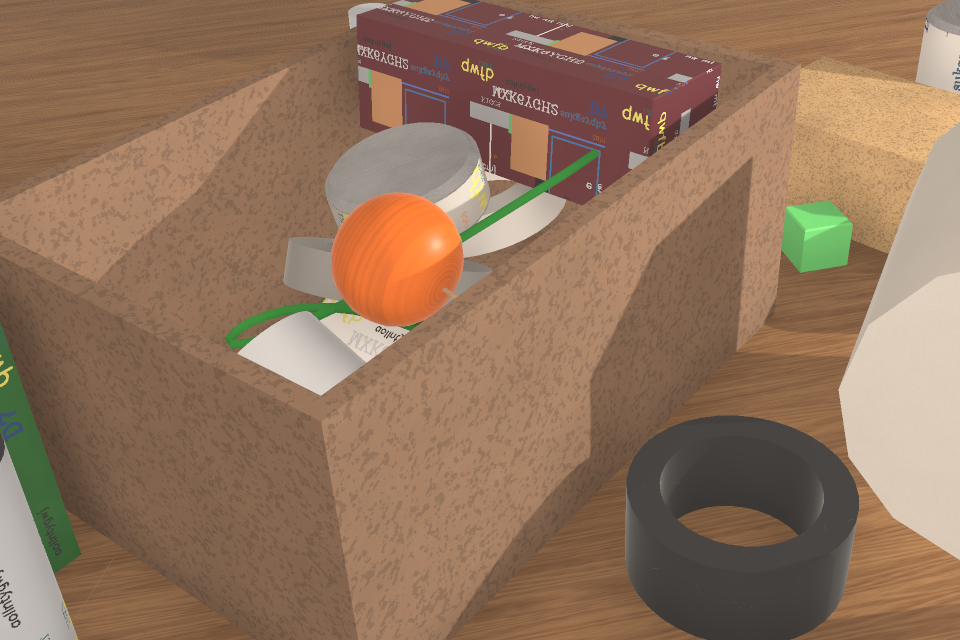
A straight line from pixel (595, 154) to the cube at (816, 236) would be 222 mm long.
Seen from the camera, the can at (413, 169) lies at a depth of 617 mm.
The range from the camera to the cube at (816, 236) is 778 mm.
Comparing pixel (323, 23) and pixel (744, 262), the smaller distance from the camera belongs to pixel (744, 262).
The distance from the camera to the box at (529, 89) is 640 mm.
